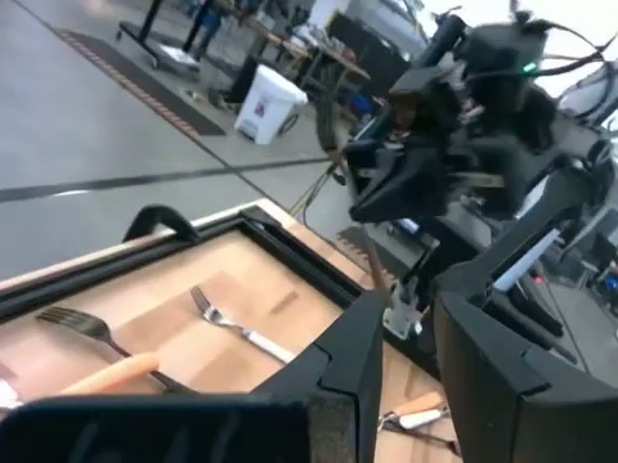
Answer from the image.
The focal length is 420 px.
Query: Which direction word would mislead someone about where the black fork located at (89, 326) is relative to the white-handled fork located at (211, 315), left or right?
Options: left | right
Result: right
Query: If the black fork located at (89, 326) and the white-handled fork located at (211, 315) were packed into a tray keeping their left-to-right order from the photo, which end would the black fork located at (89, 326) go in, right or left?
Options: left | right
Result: left
